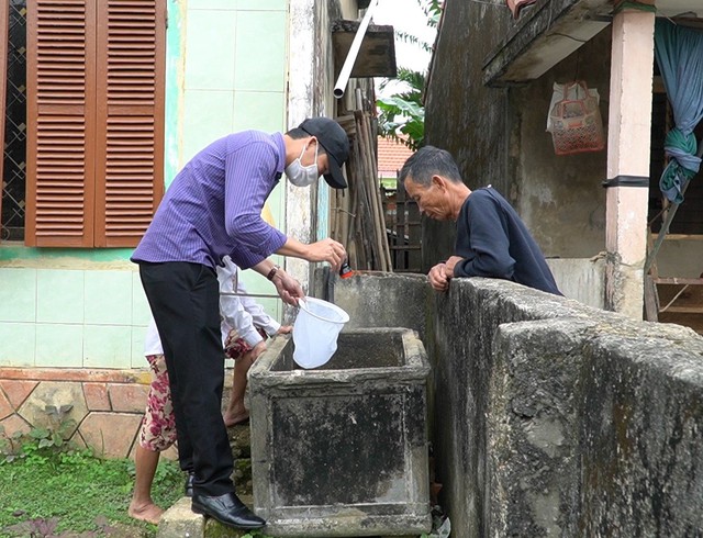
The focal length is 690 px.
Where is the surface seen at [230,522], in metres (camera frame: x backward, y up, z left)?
(-2.70, -0.99, 0.47)

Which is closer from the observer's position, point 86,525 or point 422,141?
point 86,525

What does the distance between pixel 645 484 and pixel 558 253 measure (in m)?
5.99

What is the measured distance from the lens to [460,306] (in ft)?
9.32

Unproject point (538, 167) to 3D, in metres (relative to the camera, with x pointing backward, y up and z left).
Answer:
(-6.88, 1.01, -1.86)

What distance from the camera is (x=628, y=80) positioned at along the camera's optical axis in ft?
15.7

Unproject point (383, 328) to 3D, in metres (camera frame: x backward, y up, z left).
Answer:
(-3.86, -0.33, -0.18)

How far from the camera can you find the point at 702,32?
18.6 ft

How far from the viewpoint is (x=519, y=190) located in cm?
685

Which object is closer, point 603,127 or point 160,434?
point 160,434

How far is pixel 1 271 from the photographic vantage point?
14.2ft

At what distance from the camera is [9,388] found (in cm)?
432

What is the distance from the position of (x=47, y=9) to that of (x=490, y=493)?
13.3 feet

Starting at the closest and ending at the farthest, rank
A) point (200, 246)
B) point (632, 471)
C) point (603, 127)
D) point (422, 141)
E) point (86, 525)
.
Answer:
point (632, 471), point (200, 246), point (86, 525), point (603, 127), point (422, 141)

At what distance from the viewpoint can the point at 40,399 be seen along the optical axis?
4.32m

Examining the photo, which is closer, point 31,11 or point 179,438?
point 179,438

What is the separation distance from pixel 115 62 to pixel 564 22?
3178 mm

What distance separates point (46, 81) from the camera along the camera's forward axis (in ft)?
14.1

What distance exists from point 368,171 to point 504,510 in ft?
19.0

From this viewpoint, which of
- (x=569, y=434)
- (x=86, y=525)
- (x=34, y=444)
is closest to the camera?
(x=569, y=434)

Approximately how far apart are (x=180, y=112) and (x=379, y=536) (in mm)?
2831

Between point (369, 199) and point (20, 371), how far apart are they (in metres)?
3.90

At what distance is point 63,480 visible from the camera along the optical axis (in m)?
3.92
